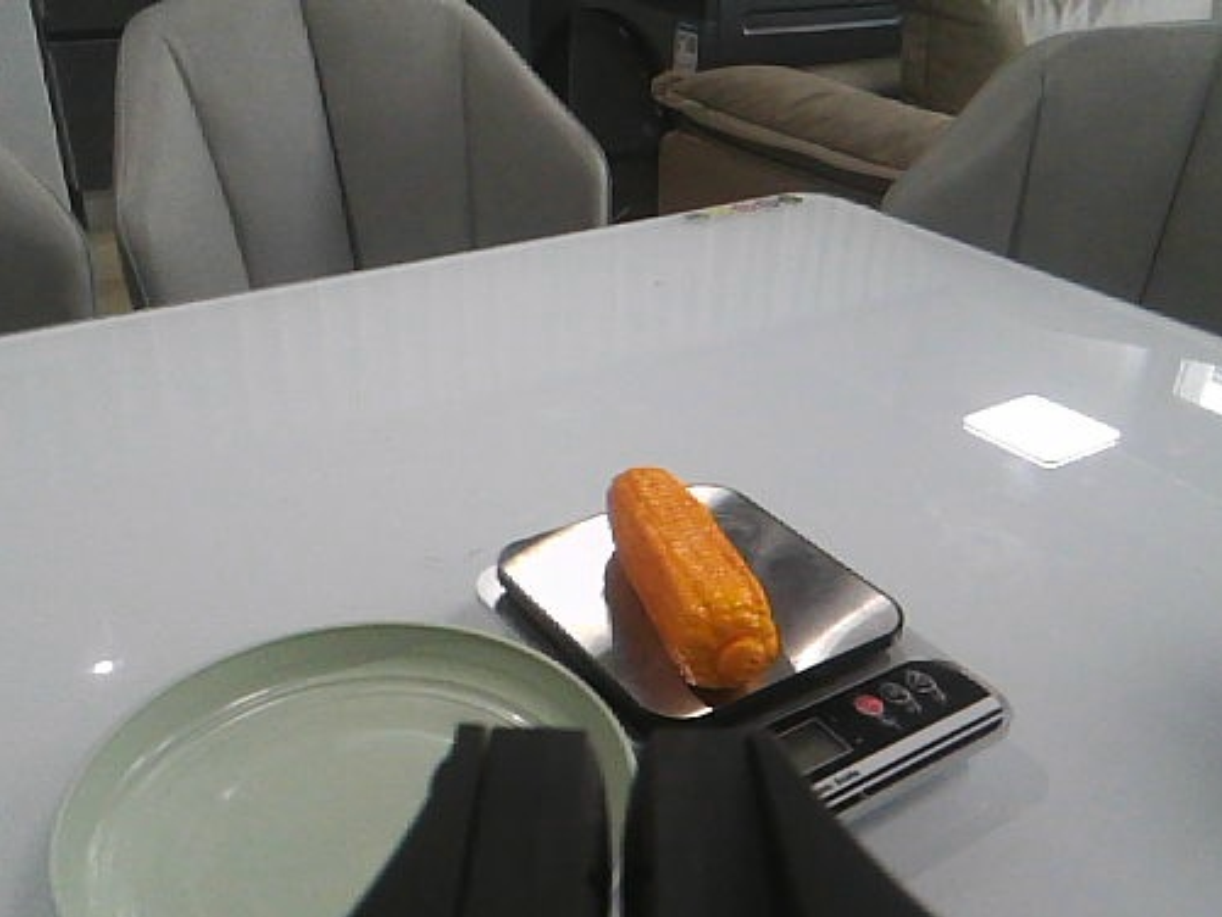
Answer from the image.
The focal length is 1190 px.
width across the corn = 1.7 in.
